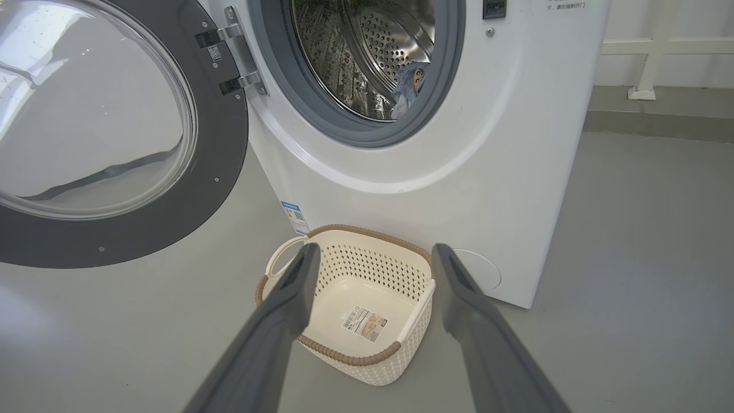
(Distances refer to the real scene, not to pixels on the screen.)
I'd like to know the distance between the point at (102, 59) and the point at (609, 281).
About 83.2 centimetres
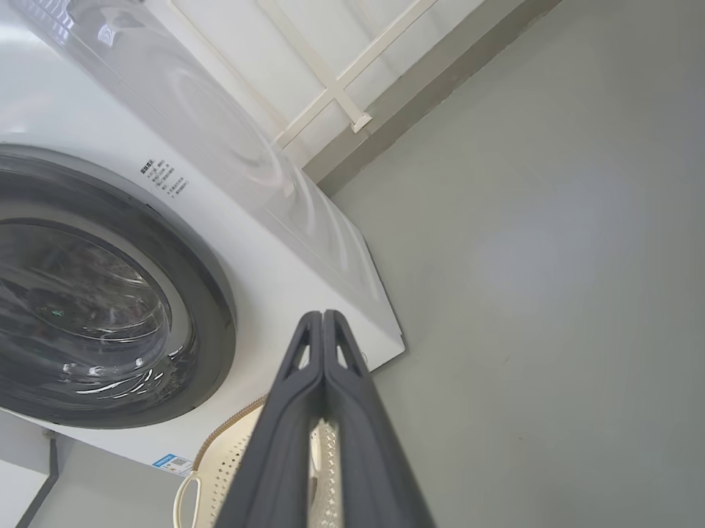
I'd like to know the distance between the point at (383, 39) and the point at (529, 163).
About 64.1 centimetres
